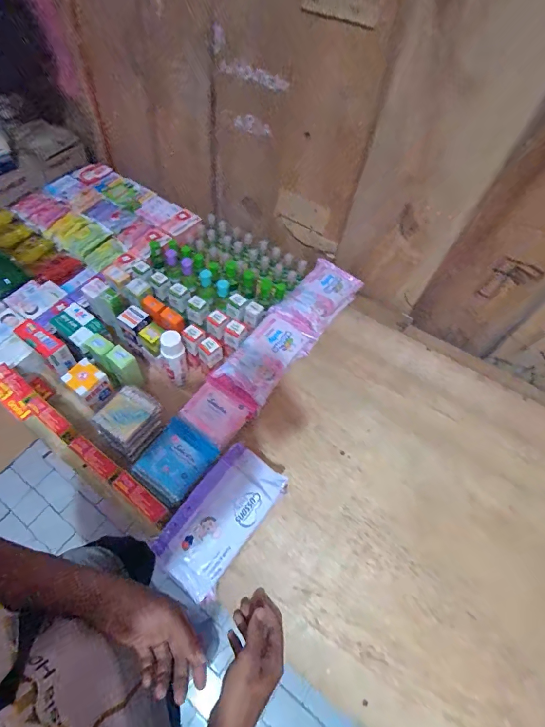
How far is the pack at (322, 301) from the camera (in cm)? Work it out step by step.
Edges: (270, 310), (362, 284)
Real size ≈ 19.6 cm
Size in pixels = √((362 − 270)² + (310 − 284)²) = 96 px
Focal length ≈ 370 px
Distance = focal length × real size / size in pixels = 370 × 19.6 / 96 = 75.5 cm
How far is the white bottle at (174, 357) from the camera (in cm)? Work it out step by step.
Edges: (171, 330), (175, 384)
Real size ≈ 9.6 cm
Size in pixels = √((175 − 171)² + (384 − 330)²) = 54 px
Distance = focal length × real size / size in pixels = 370 × 9.6 / 54 = 65.8 cm
